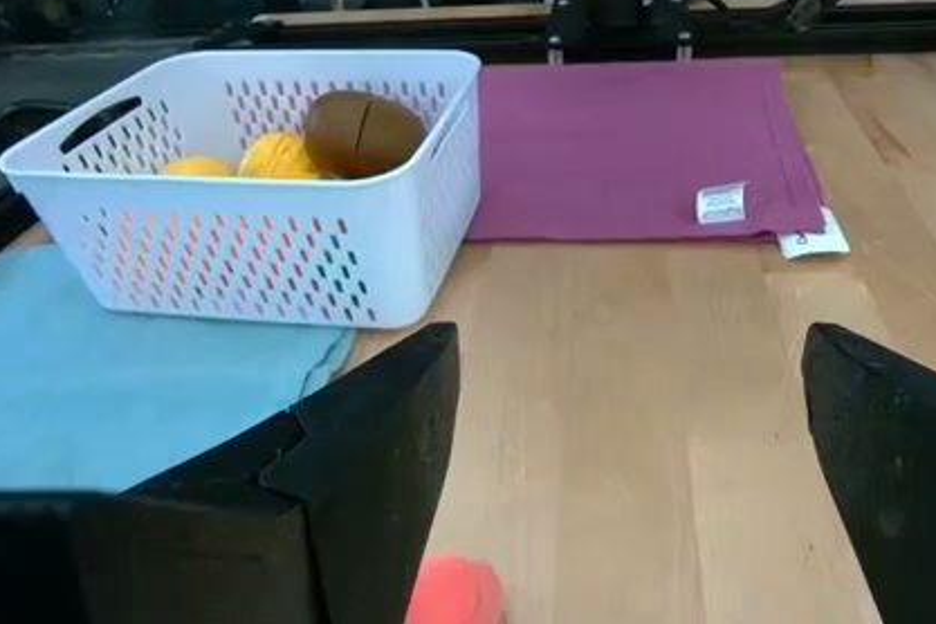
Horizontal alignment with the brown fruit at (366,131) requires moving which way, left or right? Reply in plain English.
To center on the brown fruit at (366,131), the arm must translate left.
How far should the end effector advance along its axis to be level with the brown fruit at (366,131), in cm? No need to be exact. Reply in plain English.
The gripper's remaining advance to be level with the brown fruit at (366,131) is 28 cm.
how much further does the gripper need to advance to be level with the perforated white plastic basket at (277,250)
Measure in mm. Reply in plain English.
In the gripper's forward direction, the gap from the tips to the perforated white plastic basket at (277,250) measures 190 mm.
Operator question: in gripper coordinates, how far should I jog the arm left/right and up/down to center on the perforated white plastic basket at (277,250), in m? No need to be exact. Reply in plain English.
In the tool frame, pointing the fingers straight at the perforated white plastic basket at (277,250) calls for a shift of 0.14 m to the left and 0.06 m down.
